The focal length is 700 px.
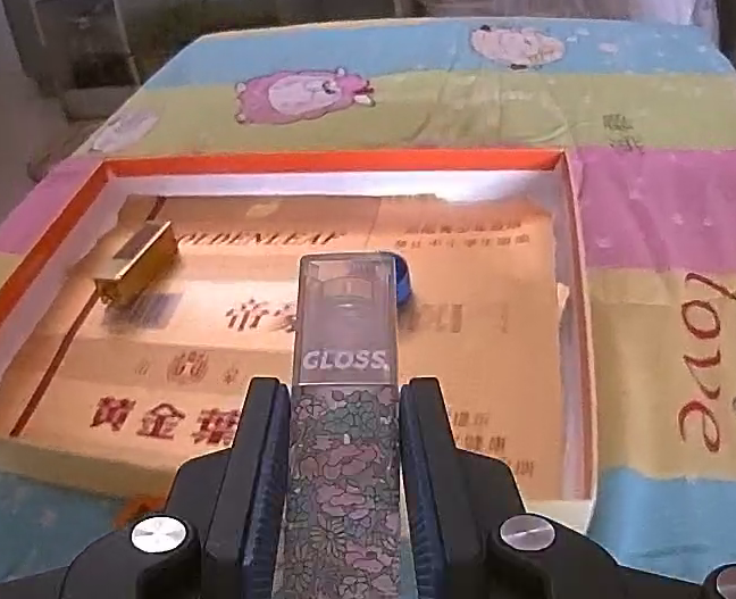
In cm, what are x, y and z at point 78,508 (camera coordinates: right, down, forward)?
(-12.4, 9.4, 27.8)

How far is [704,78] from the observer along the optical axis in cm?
51.7

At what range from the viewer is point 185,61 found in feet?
2.196

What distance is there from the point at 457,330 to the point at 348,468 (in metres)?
0.214

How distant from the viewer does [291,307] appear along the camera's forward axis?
1.158 ft

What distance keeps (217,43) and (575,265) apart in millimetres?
518

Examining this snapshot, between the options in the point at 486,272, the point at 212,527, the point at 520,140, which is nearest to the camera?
the point at 212,527

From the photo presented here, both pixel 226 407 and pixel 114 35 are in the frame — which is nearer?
pixel 226 407

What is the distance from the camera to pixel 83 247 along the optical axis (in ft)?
1.374

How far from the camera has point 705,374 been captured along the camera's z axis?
29.4 cm

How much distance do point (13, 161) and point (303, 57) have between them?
1.725m

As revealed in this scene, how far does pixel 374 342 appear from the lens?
0.134 m

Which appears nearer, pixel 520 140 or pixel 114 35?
pixel 520 140

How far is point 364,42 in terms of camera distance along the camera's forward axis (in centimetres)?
64.0

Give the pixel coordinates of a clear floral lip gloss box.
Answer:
(344, 462)

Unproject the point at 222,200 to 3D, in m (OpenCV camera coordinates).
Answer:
(-0.094, -0.063, 0.444)

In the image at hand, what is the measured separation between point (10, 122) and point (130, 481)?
240.2cm

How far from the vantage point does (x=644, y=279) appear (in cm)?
34.8
